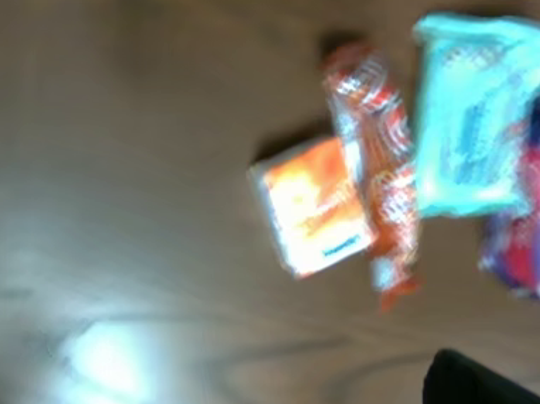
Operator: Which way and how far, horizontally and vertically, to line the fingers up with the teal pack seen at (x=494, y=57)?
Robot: Right: 16.6 centimetres, up: 3.7 centimetres.
